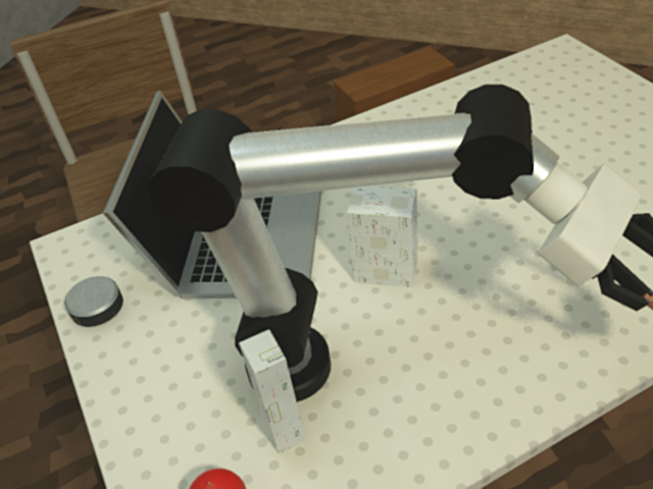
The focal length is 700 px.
Prompt: In three-dimensional space, how far apart are the box at (384, 234) and pixel (432, 193)?
Response: Roughly 0.262 meters

Prompt: Which is further into the scene, pixel (141, 463) or pixel (168, 229)?
Response: Pixel (168, 229)

Prompt: Depth of the box at (384, 234) from the viewer?
Response: Roughly 1.032 meters

Prompt: The can at (94, 302) from pixel (168, 229), distance?
Response: Roughly 0.162 meters

Prompt: In this photo, does the can at (94, 302) lie less than 2 meters from the point the shot was taken from?
Response: Yes

Prompt: Do you think pixel (159, 251) or pixel (400, 64) is closer to the camera?
Response: Pixel (159, 251)

Prompt: Is pixel (165, 233) less than 2 meters out from the lens?
Response: Yes

Prompt: If I'm looking through this camera, how far away is pixel (267, 127)?
Response: Roughly 2.906 meters

